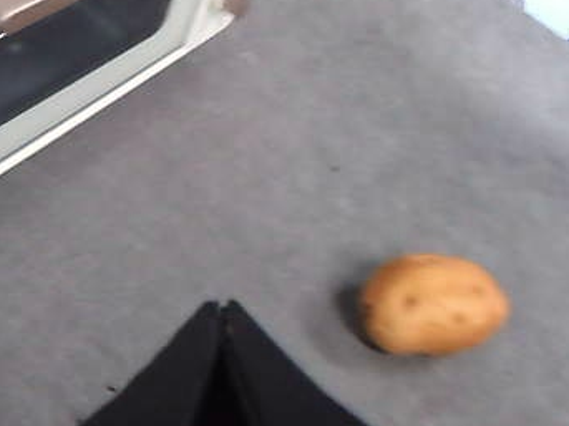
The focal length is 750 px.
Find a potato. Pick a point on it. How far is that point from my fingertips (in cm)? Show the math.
Where the fingertips would meet: pixel (225, 355), depth ≈ 12.3 cm
Potato: pixel (435, 304), depth ≈ 45.1 cm
Ahead = object depth - fingertip depth = 45.1 - 12.3 = 32.8 cm
Right of the fingertips ≈ 12.8 cm
Down from the fingertips ≈ 4.8 cm
Total distance = √(ahead² + right² + down²) = √(32.8² + 12.8² + 4.8²) = 35.5 cm
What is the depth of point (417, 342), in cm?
45.6
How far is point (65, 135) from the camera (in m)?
0.51
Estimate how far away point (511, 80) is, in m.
0.71
